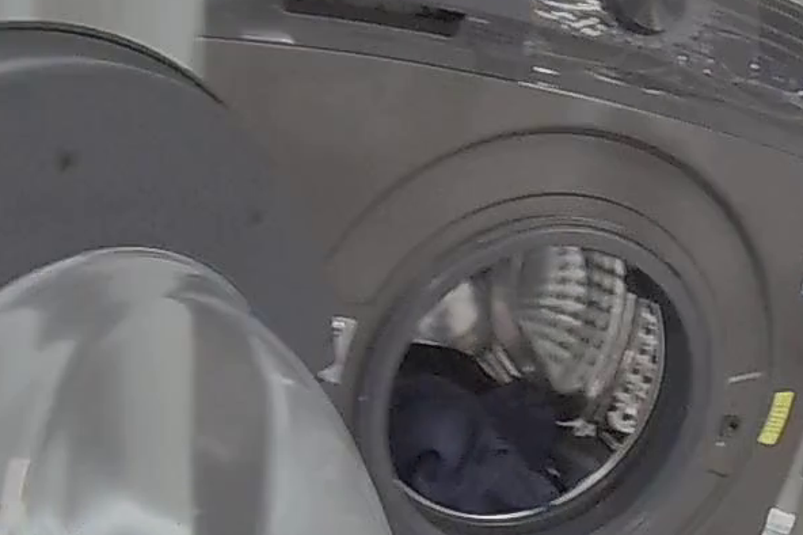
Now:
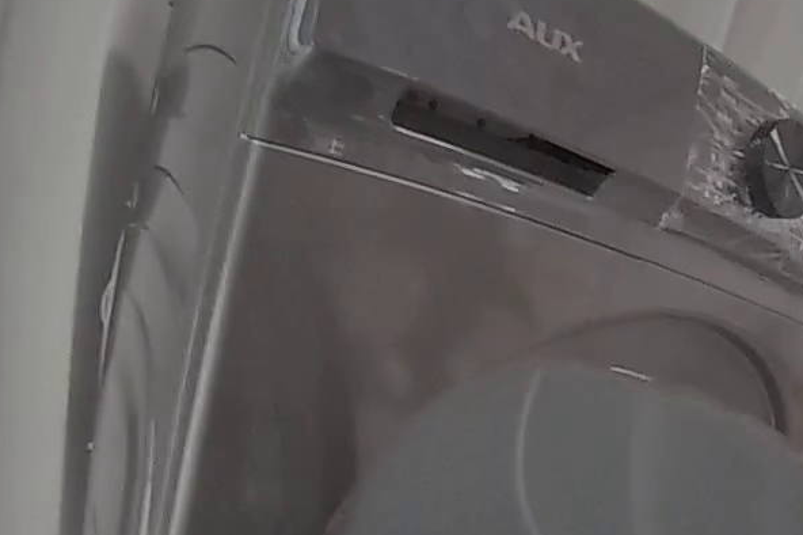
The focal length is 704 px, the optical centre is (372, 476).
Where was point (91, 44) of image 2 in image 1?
[180, 31]
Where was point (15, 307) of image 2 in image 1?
hidden
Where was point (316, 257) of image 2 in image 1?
[250, 105]
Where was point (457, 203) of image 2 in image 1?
[344, 56]
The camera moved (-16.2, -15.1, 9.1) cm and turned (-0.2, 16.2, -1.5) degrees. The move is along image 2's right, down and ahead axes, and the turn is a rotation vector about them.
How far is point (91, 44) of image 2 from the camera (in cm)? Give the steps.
Same point in image 1: (180, 31)
Lens distortion: too large to triangulate
Depth ≈ 60.0 cm
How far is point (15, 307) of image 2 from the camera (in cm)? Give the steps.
Same point in image 1: hidden, so can't triangulate
Depth ≈ 71.9 cm
